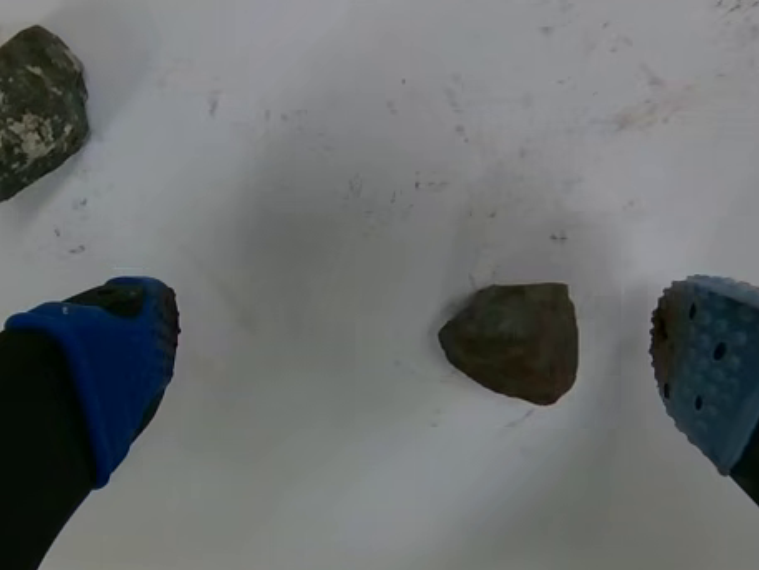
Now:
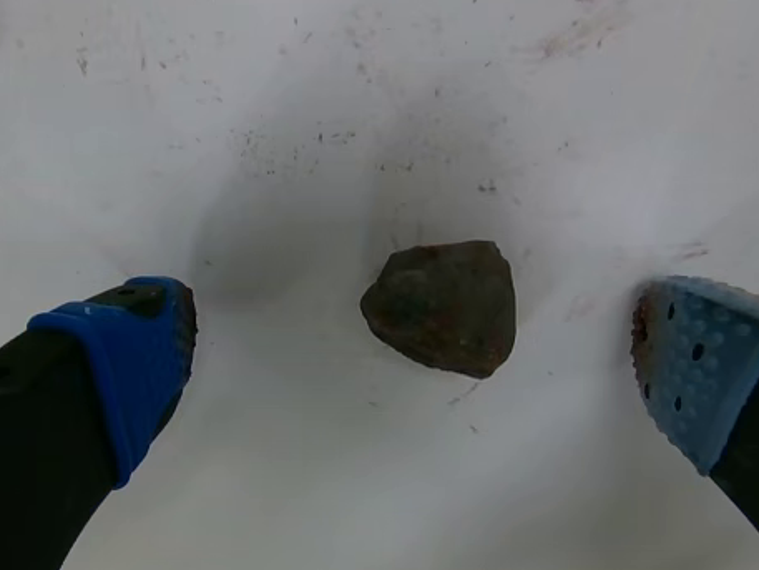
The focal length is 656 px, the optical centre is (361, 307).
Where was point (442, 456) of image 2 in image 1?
[494, 476]
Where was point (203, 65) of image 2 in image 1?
[320, 117]
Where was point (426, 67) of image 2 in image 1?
[515, 131]
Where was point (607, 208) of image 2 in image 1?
[661, 261]
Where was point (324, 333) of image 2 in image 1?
[399, 358]
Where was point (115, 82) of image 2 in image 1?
[240, 126]
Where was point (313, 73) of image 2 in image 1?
[416, 130]
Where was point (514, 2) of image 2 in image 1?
[596, 82]
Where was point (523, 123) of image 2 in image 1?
[595, 184]
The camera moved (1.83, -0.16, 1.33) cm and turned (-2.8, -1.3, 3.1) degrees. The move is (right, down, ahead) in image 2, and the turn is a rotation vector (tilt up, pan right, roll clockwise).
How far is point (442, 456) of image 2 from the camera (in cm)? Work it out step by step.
Same point in image 1: (494, 476)
Lens distortion: small
Corrected for the turn = (494, 476) rotated by (2.8, 1.3, -3.1) degrees = (516, 435)
Shift in x = 516 - 442 = 74 px
Pixels from centre = 516 - 361 = 155 px
Depth = (focal length * move right - pixels from centre * move ahead) / shift = (656 * 1.83 - 155 * 1.33) / 74 = (1200.48 - 206.15) / 74 = 994.33 / 74 = 13.4 cm
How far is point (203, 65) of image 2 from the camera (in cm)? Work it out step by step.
Same point in image 1: (320, 117)
Lens distortion: small
Corrected for the turn = (320, 117) rotated by (2.8, 1.3, -3.1) degrees = (323, 84)
Shift in x = 323 - 203 = 120 px
Pixels from centre = 323 - 361 = -38 px
Depth = (focal length * move right - pixels from centre * move ahead) / shift = (656 * 1.83 - (-38) * 1.33) / 120 = (1200.48 - (-50.54)) / 120 = 1251.02 / 120 = 10.4 cm
